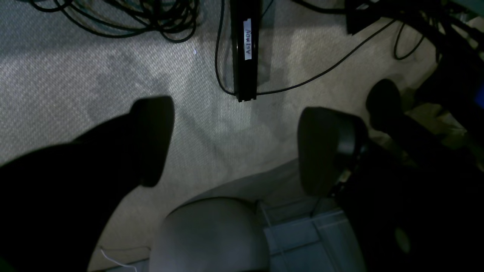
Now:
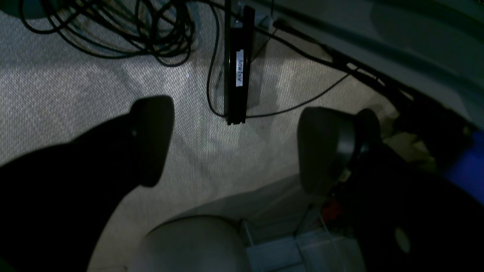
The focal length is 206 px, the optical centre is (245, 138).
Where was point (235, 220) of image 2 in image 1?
[250, 201]
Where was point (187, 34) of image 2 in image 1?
[192, 6]
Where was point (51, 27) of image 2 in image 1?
[56, 6]
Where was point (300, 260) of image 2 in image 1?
[317, 239]
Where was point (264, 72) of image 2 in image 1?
[273, 44]
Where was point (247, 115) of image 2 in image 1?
[258, 92]
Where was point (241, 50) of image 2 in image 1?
[248, 20]
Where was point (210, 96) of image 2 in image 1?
[219, 73]
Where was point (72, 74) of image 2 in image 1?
[81, 56]
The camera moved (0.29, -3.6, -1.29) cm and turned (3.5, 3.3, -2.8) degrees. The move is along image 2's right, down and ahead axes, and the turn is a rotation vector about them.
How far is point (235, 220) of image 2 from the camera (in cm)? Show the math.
Match in image 1: (250, 201)
Lens distortion: small
Corrected for the turn = (250, 201) rotated by (-3.5, -3.3, 2.8) degrees = (235, 215)
Disparity in y = 215 − 220 = -5 px, too small to triangulate
Depth by eye ≈ 133.2 cm
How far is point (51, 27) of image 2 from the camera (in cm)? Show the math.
Match in image 1: (56, 6)
Lens distortion: too large to triangulate
Depth by eye ≈ 48.0 cm
